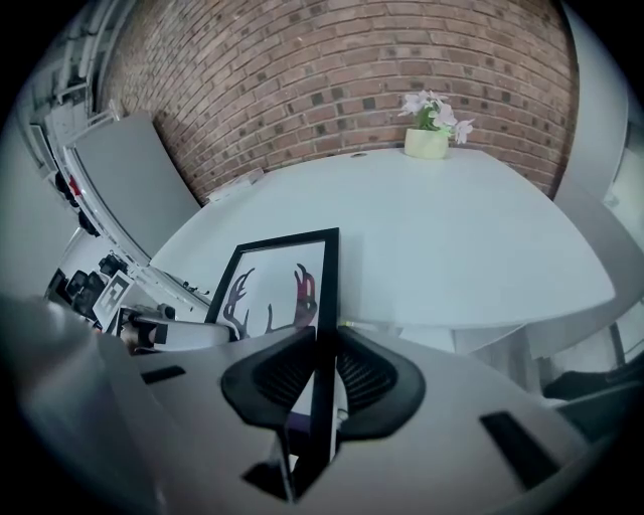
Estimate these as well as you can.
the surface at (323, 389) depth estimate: 9.3 cm
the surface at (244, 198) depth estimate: 46.2 cm
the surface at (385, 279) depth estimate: 14.3 cm
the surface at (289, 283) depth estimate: 14.9 cm
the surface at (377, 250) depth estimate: 16.9 cm
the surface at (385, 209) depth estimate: 21.9 cm
